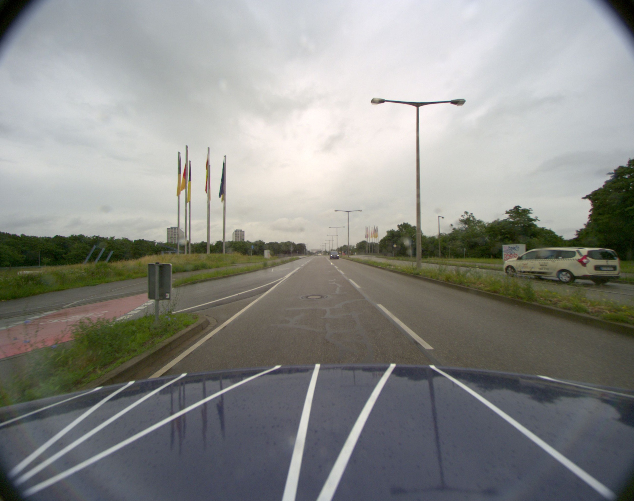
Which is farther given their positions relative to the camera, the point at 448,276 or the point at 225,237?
the point at 225,237

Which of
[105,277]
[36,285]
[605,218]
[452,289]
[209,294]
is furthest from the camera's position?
[605,218]

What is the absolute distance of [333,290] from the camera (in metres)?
9.79

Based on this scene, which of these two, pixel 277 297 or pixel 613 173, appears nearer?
pixel 277 297

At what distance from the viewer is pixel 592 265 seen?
30.1 feet

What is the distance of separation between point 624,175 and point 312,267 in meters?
41.4

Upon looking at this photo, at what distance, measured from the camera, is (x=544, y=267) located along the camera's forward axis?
1106cm

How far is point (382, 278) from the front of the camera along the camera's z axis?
1344 centimetres

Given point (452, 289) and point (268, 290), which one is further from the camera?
point (268, 290)

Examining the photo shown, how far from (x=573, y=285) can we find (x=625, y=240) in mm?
64608

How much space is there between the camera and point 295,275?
53.1 ft

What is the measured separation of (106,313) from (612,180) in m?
51.2

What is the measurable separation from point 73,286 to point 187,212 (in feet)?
94.5

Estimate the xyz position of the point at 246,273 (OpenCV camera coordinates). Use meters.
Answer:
(-6.33, 1.81, 19.61)

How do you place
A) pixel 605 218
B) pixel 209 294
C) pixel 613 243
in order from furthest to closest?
pixel 613 243, pixel 605 218, pixel 209 294

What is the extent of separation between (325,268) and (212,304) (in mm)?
15530

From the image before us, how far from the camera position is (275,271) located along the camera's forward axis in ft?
67.2

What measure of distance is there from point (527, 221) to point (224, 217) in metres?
56.2

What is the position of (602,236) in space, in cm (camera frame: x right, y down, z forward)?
(5537, -313, 4331)

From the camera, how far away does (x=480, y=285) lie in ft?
28.9

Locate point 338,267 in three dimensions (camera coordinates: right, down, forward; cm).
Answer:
(232, 157, 2502)

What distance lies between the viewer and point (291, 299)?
8.08 metres

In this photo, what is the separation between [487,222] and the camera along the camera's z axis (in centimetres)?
4899
